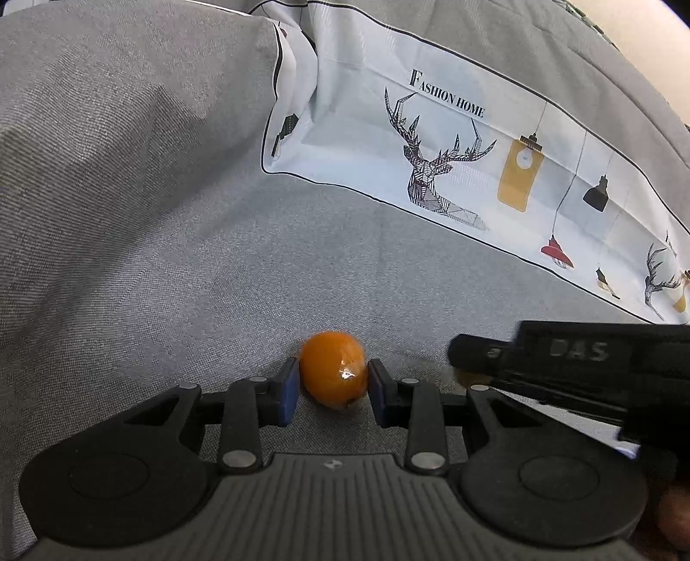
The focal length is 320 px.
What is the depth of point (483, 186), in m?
0.444
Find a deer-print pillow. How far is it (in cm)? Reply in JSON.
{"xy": [453, 143], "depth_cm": 42.6}
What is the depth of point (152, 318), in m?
0.163
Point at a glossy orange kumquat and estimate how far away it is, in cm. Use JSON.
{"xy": [333, 374], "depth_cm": 14.0}
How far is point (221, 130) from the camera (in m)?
0.191
